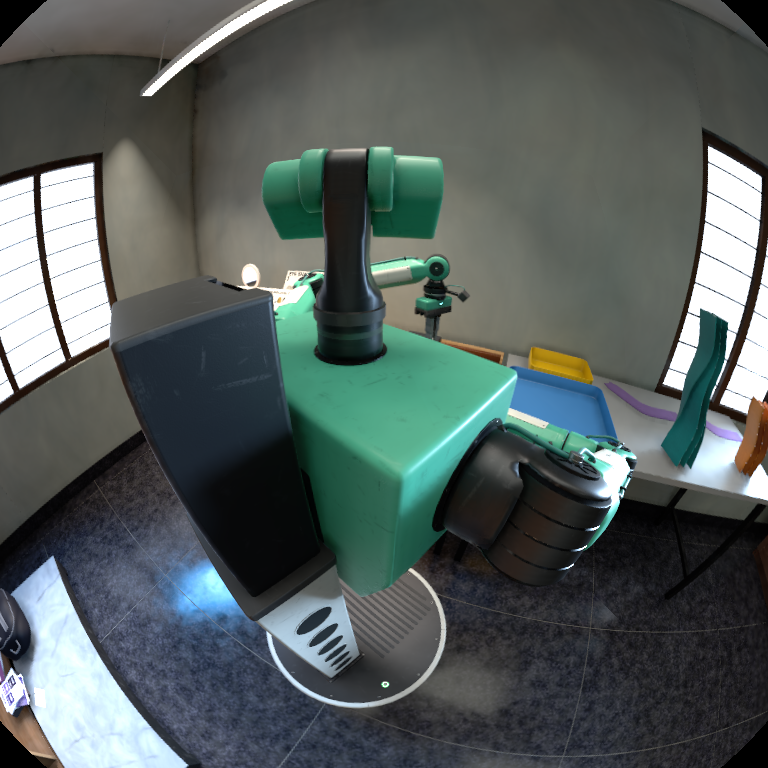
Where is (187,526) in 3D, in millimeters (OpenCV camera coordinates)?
(-1025, 743, 1259)

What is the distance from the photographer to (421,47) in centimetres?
74.5

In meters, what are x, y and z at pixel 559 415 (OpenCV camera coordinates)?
(0.561, 0.101, 0.871)

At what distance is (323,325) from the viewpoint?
0.29 meters

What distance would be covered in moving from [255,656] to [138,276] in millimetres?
2182

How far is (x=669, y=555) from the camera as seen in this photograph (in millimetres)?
995

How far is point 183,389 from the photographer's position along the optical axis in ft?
0.47

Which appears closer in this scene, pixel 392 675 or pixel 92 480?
pixel 392 675

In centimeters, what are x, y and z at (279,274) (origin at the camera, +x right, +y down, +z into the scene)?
(-60.3, -63.1, 163.1)

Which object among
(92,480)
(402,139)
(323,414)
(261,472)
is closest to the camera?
(261,472)

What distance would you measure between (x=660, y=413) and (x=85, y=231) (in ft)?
10.03

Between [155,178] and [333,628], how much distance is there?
7.995 ft

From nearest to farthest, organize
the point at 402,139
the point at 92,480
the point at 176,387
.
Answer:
the point at 176,387 < the point at 402,139 < the point at 92,480

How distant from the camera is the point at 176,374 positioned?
0.14m

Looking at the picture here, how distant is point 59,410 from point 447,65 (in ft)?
8.85

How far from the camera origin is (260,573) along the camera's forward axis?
0.796ft

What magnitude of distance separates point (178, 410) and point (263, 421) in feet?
0.20

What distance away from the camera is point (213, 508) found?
18.2 cm

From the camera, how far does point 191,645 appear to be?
74.4cm

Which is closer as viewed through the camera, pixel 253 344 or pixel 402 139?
pixel 253 344

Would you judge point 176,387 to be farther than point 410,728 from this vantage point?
No

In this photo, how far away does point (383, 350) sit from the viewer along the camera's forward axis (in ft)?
1.09

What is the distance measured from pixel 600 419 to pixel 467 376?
0.86m
